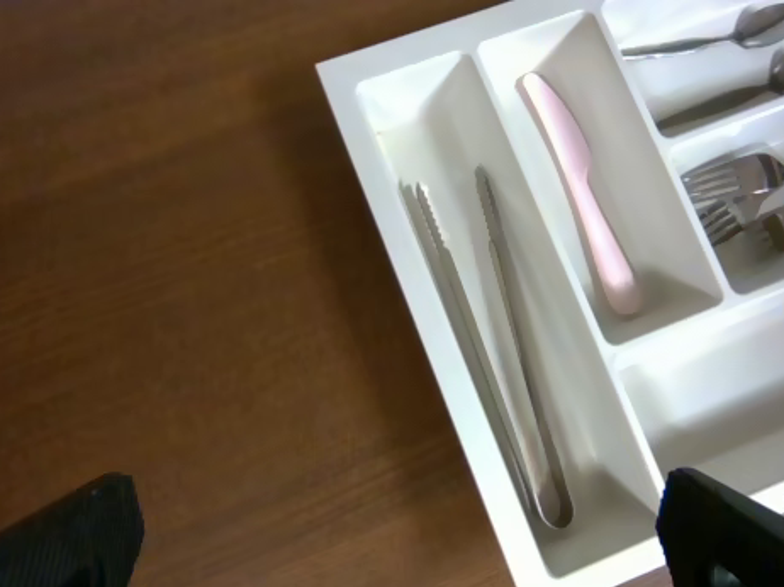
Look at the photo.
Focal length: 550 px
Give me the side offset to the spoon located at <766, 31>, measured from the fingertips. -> 25.5 centimeters right
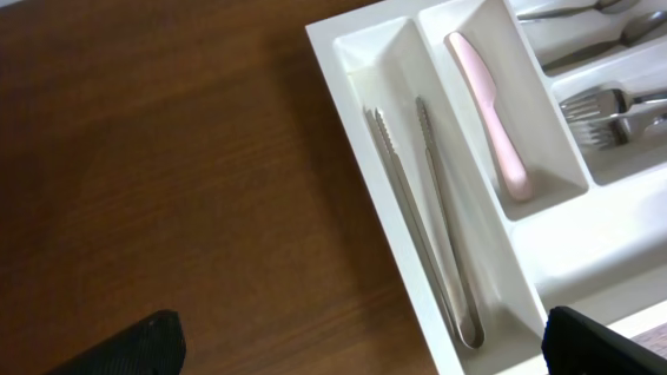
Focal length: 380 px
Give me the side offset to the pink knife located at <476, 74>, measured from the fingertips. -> 10.7 centimeters right
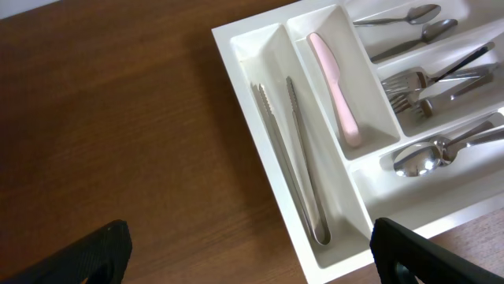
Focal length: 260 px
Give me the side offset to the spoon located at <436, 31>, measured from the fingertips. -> 27.6 centimeters right
